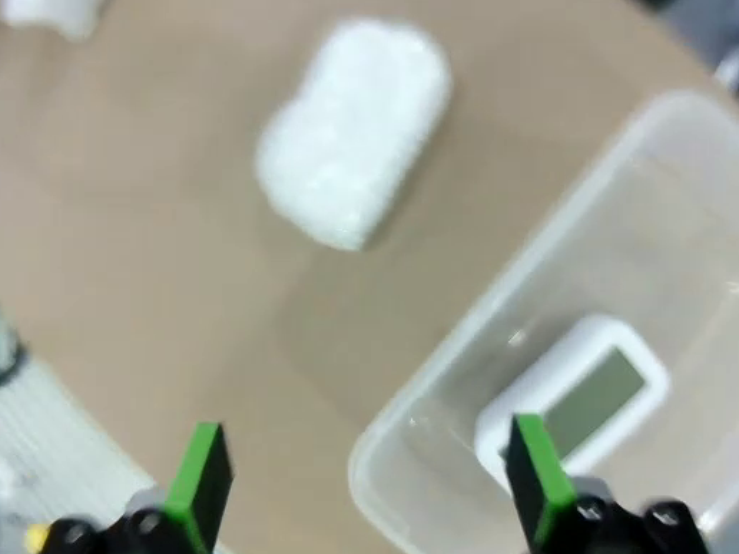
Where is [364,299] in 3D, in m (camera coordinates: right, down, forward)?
(-0.004, 0.017, 0.397)

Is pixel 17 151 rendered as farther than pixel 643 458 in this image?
Yes

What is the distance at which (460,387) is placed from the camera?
396 mm

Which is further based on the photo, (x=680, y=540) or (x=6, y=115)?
(x=6, y=115)

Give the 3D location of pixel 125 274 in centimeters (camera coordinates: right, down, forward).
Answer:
(-21.9, -0.3, 43.5)

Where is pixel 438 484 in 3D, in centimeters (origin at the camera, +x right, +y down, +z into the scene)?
(5.7, 16.8, 39.9)

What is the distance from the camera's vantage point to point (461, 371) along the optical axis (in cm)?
39.3

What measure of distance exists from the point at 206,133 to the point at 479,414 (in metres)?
0.32

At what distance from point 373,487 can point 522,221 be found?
21.3 cm

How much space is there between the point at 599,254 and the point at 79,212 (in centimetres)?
45.4

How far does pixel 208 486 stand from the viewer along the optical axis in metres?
0.12

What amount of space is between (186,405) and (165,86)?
0.926ft

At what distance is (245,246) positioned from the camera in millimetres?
411

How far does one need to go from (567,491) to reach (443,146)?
1.022 feet

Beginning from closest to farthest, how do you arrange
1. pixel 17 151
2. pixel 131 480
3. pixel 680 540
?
pixel 680 540 → pixel 17 151 → pixel 131 480

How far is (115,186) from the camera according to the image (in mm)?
430

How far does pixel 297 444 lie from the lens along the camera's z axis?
41.8 cm

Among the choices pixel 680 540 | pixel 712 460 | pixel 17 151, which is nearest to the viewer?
pixel 680 540

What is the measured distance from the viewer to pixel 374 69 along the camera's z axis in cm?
32.2

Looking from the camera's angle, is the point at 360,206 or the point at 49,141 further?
the point at 49,141

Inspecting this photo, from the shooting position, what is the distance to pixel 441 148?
1.238ft

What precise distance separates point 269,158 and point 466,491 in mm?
297

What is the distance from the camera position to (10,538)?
676mm
